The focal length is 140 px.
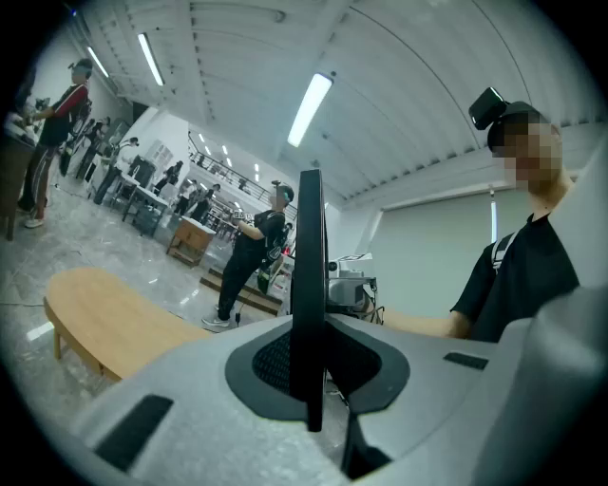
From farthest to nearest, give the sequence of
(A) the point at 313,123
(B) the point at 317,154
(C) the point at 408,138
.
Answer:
(B) the point at 317,154 > (A) the point at 313,123 > (C) the point at 408,138

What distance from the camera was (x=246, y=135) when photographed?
262.7 cm

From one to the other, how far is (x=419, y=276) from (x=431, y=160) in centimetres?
149.8

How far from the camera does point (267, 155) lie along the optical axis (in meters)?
2.863

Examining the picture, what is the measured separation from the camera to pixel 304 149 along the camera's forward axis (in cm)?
242.0

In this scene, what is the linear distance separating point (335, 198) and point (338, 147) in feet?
4.695

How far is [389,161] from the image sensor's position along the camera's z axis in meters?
1.792

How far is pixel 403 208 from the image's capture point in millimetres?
2066

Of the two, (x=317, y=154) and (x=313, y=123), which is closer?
(x=313, y=123)

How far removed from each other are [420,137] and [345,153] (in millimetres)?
1164

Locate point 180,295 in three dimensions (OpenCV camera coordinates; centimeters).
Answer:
(-159.8, 65.9, 139.6)

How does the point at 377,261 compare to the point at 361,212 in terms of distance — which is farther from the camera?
the point at 361,212

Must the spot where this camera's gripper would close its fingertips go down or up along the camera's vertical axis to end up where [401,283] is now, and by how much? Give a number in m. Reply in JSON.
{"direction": "down", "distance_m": 0.460}

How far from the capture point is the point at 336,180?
2931mm

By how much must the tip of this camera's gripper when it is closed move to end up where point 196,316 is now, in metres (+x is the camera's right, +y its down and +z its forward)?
(-1.272, 0.775, 1.164)

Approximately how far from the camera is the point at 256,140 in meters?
2.705

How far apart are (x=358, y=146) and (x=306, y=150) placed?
3.378 feet

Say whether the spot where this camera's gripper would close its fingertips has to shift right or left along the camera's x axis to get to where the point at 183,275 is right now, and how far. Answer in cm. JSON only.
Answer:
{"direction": "left", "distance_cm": 196.4}

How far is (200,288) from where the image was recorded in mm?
1826

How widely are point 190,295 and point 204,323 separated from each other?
521 millimetres

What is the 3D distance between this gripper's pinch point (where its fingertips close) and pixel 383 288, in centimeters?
207.4

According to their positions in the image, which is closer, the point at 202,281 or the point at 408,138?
the point at 408,138

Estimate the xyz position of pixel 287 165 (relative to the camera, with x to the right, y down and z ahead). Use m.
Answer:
(-0.472, -1.765, 2.996)

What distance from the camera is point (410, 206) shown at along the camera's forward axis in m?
1.943

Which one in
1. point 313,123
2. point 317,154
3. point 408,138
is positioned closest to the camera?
point 408,138

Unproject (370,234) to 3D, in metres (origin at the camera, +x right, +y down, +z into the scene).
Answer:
(1.103, -0.150, 2.406)

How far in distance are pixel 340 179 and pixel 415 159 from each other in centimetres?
153.7
